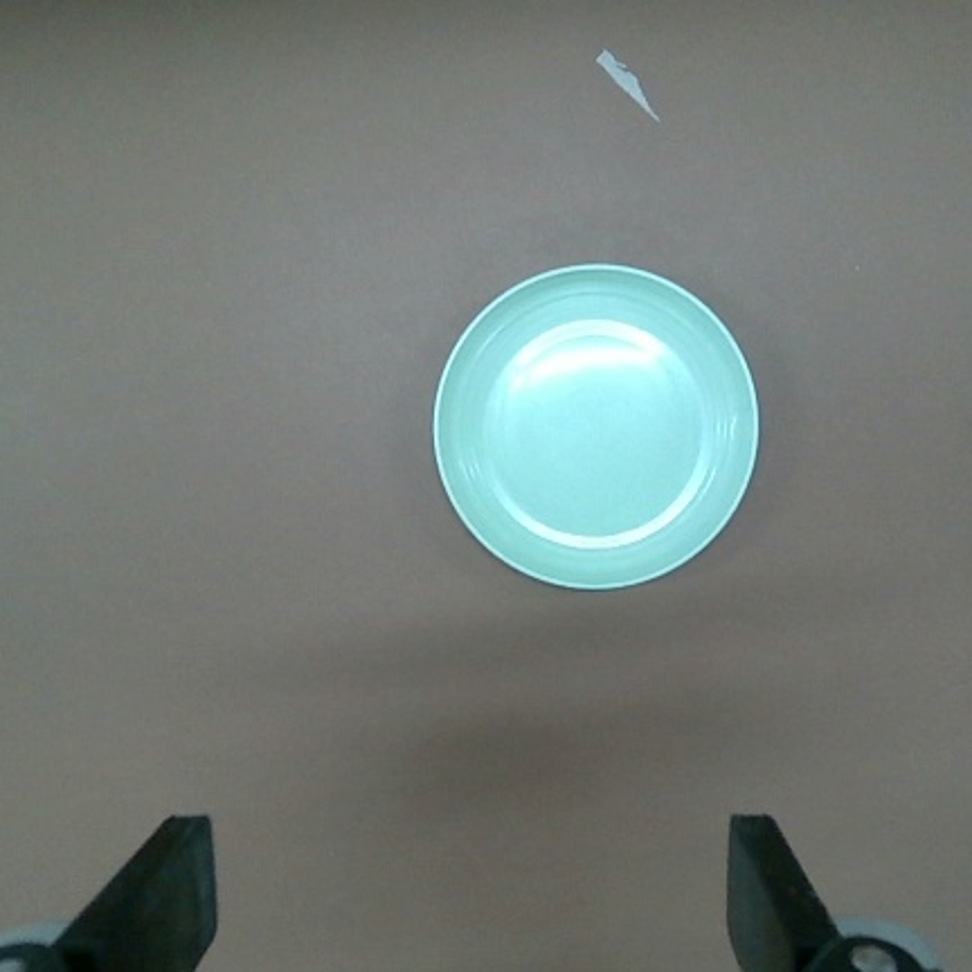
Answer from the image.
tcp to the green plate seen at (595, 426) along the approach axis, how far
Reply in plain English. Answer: To be level with the green plate seen at (595, 426), the gripper must still advance 39.3 centimeters.
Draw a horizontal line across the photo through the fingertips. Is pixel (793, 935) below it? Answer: Yes.
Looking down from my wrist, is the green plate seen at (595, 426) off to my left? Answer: No
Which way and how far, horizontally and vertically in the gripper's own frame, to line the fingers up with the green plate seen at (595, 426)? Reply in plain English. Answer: The in-plane displacement from the gripper axis to the green plate seen at (595, 426) amounts to 5.1 centimeters right and 7.7 centimeters up.
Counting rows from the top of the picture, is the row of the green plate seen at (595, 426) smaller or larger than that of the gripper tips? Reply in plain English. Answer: The row number is smaller for the green plate seen at (595, 426).
